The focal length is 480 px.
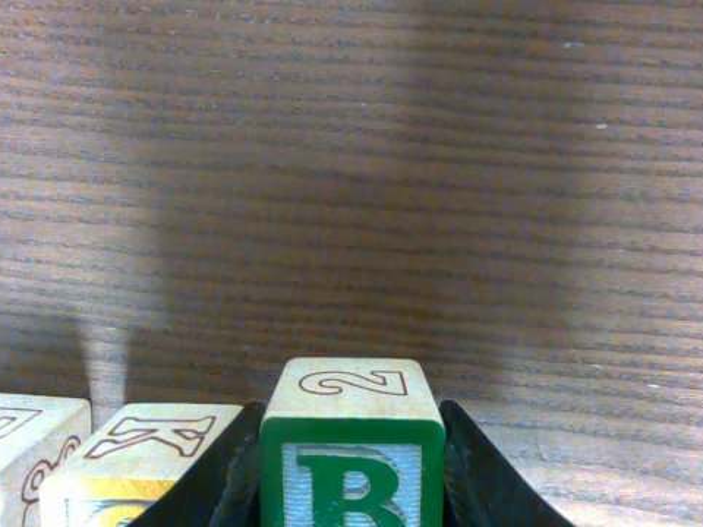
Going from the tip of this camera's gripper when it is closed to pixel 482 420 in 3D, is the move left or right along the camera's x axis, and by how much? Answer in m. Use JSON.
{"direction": "right", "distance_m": 0.032}

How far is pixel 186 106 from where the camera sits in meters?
0.099

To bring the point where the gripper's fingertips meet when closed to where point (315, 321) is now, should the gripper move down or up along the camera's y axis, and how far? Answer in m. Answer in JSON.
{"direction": "up", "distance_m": 0.021}

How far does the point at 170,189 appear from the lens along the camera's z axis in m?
0.101

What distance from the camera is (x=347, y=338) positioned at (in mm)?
105

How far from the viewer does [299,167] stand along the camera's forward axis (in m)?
0.100

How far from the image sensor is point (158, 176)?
0.330 ft

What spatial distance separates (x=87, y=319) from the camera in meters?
0.105

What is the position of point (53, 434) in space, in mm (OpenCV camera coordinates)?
(-60, 34, 94)

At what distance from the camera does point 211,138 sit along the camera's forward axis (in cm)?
10.0

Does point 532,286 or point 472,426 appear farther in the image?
point 532,286

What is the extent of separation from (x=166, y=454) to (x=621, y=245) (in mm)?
101

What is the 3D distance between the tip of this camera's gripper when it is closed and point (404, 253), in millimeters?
39

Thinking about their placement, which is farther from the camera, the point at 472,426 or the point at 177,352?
the point at 177,352

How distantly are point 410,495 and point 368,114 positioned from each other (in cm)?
7.2

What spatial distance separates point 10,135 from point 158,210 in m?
0.035

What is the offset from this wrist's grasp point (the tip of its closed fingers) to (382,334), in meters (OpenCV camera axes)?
(0.010, -0.018, 0.010)

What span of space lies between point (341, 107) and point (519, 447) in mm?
85

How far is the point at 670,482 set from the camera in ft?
0.359

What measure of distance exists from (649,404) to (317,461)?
79 millimetres

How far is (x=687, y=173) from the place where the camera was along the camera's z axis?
0.329 feet

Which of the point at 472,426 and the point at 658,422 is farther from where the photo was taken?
the point at 658,422

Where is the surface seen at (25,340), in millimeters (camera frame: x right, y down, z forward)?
(-74, 17, 106)

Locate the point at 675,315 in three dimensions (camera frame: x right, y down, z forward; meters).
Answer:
(0.071, 0.011, 0.104)

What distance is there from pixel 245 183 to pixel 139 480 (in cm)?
5.9
